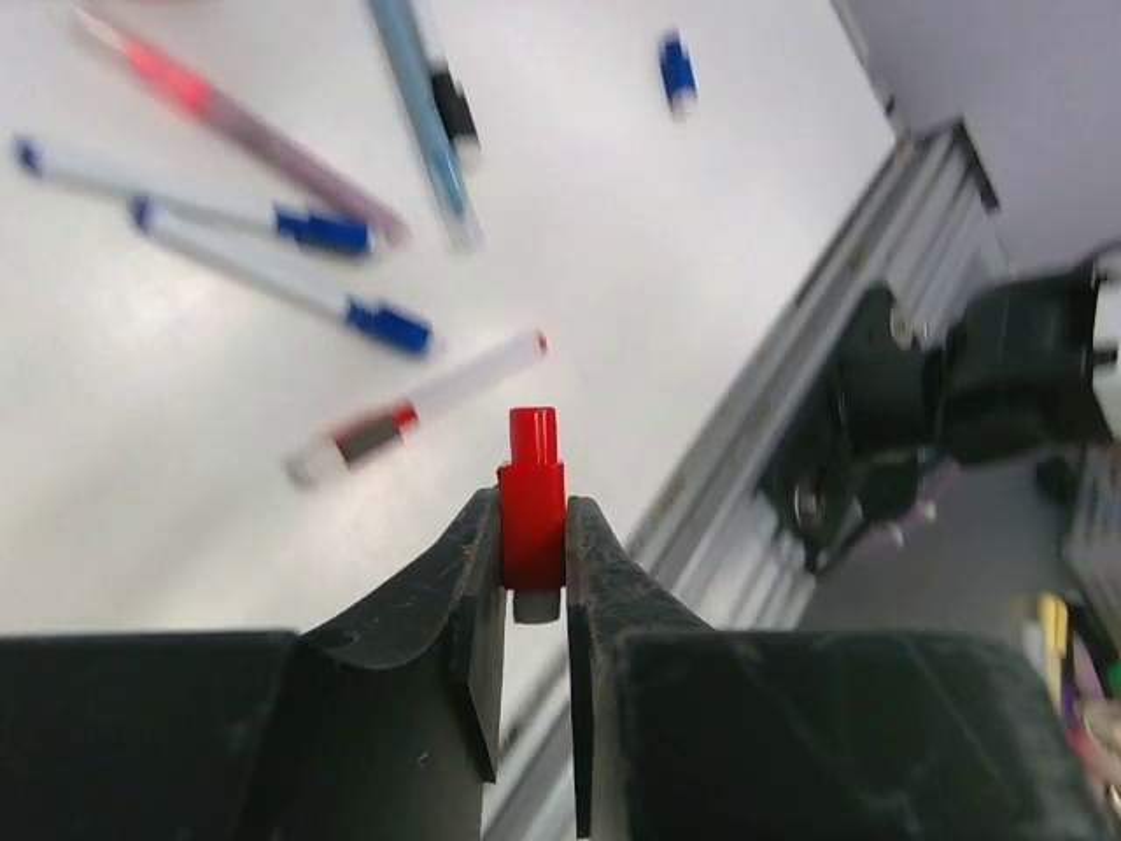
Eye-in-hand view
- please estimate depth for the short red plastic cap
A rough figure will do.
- about 130 millimetres
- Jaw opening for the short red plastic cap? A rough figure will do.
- about 12 millimetres
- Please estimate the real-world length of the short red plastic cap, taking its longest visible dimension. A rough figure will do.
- about 34 millimetres
